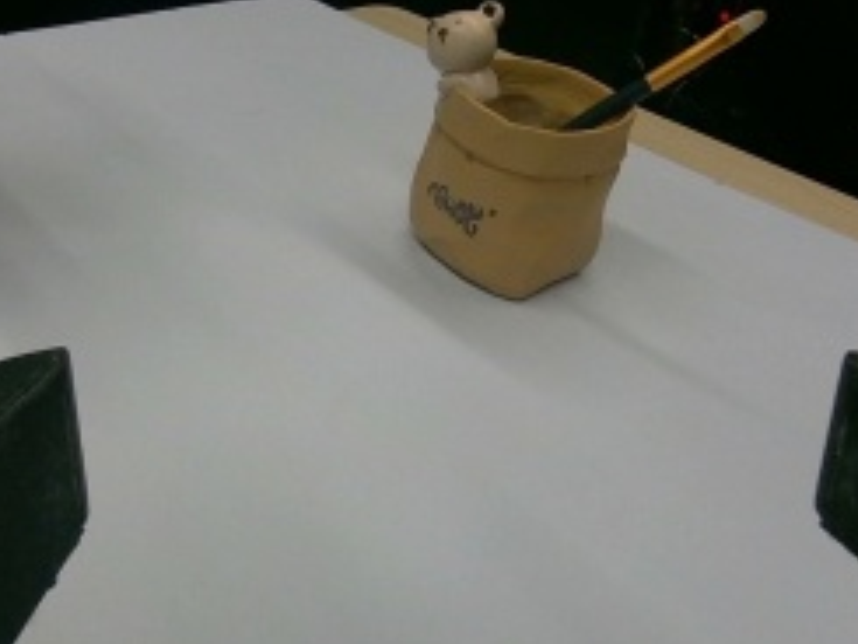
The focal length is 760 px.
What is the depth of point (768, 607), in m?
0.213
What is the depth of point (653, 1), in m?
1.769
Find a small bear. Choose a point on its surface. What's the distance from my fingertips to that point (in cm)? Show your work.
Where the fingertips would meet: pixel (444, 372), depth: about 11.2 cm
Small bear: pixel (464, 29), depth: about 28.4 cm
Ahead = object depth - fingertip depth = 28.4 - 11.2 = 17.2 cm
Right of the fingertips: about 2.1 cm
Down from the fingertips: about -11.8 cm
Distance = sqrt(ahead^2 + right^2 + down^2) = sqrt(17.2^2 + 2.1^2 + (-11.8)^2) = 21.0 cm
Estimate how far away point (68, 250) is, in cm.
32.6
